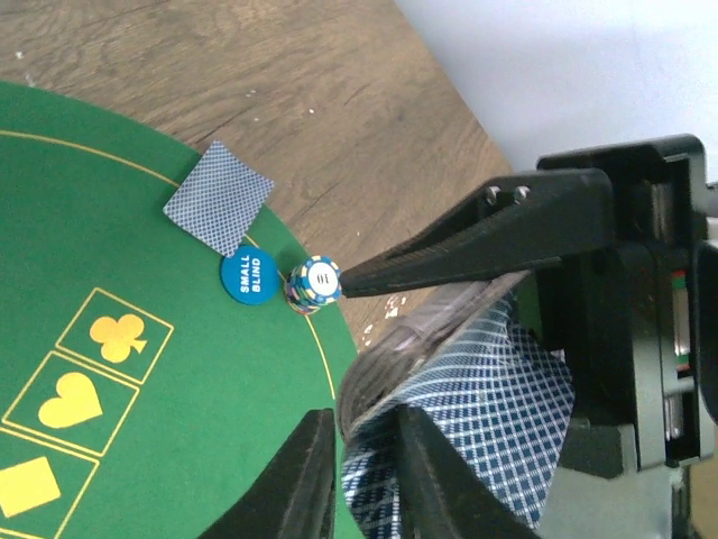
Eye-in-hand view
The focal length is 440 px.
- What depth does the camera see the spot at (75, 350) at (metres)?
- Somewhere near 0.265 meters.
- What depth does the camera see the spot at (673, 339) at (metres)?
- Somewhere near 0.124 meters.
- What depth does the camera see the spot at (551, 271) at (metres)?
- Somewhere near 0.161 meters.
- What depth does the camera see the spot at (653, 74) at (metres)?
- Somewhere near 0.566 meters.
